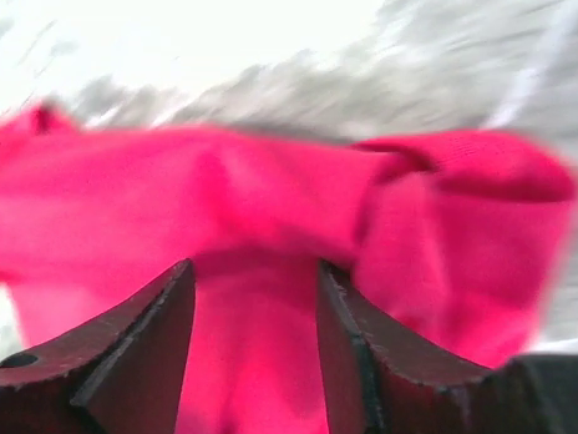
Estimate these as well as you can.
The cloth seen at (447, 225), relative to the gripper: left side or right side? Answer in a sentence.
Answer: From the hand's current position, the cloth seen at (447, 225) is to the right.
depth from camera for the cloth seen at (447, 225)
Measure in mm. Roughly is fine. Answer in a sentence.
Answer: The image puts the cloth seen at (447, 225) at a depth of 159 mm.
